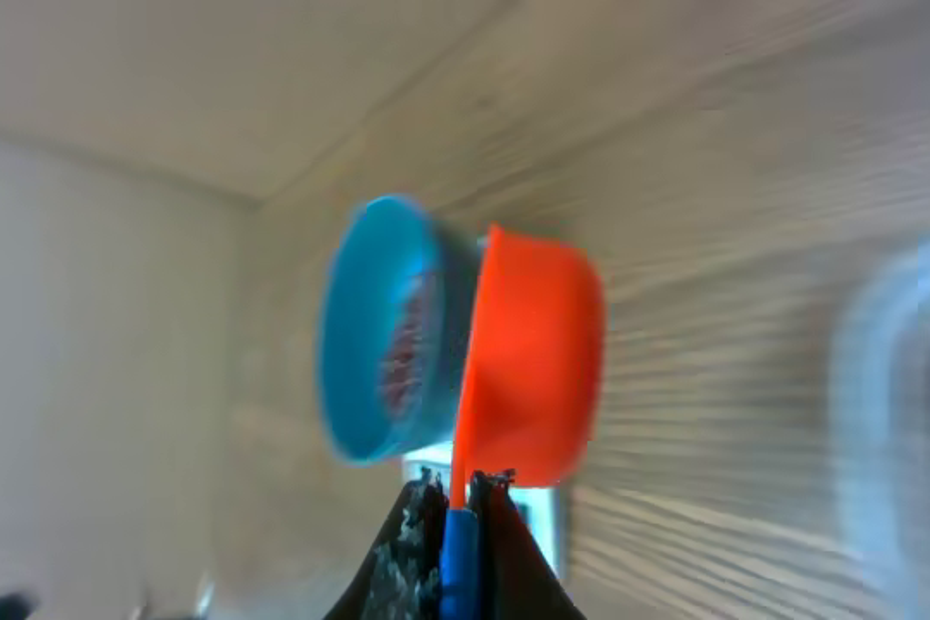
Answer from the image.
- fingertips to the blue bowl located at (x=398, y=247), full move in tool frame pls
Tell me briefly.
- Move 2.2 inches left, 2.3 inches down and 12.4 inches forward.
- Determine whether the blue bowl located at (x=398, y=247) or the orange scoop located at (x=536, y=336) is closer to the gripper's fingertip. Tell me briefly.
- That's the orange scoop.
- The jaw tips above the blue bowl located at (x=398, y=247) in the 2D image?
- No.
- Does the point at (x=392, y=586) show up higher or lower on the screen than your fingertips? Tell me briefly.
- The point at (x=392, y=586) is lower in the shot.
